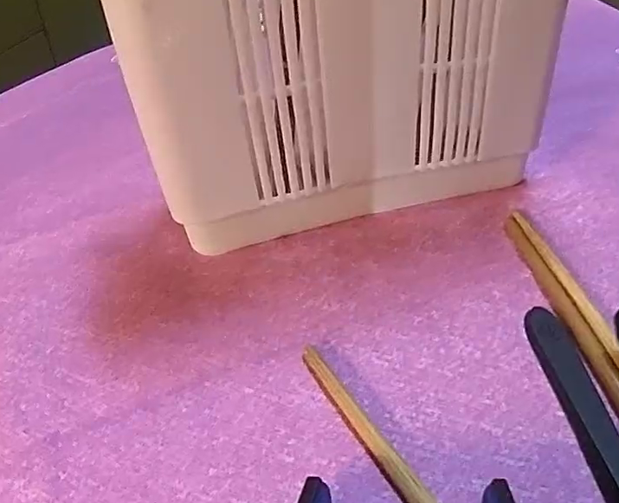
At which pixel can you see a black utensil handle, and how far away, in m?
(592, 422), 0.122 m

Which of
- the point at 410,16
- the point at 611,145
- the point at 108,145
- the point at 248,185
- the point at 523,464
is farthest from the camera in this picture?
the point at 108,145

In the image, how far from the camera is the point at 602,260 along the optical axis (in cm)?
16.6

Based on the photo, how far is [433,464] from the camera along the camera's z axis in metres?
0.123

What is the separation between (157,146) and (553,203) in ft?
0.468

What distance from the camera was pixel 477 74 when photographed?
156 millimetres

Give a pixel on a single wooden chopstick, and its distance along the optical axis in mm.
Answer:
(402,474), 121 mm

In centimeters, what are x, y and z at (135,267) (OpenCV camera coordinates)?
(-6.4, 0.4, 19.1)

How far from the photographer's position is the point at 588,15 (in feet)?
1.191

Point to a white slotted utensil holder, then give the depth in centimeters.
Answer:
[324, 16], 13.5 centimeters

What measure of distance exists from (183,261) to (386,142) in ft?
0.265

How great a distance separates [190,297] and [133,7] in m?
0.095

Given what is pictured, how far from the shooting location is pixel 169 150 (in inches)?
6.08

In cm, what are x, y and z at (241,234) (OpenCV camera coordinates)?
(-2.4, -0.6, 18.4)

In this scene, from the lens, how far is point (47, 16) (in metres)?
1.228

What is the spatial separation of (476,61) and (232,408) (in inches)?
4.95

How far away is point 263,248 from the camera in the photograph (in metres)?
0.188

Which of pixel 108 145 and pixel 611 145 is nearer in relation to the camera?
pixel 611 145

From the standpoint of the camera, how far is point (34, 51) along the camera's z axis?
4.104 feet

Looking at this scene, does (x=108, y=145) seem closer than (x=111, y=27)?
No
